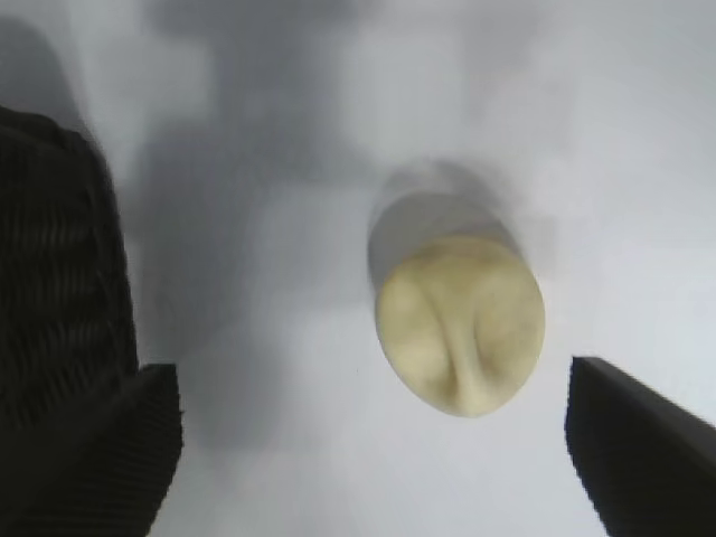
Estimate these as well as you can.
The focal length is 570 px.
pastry pixel: column 461, row 326
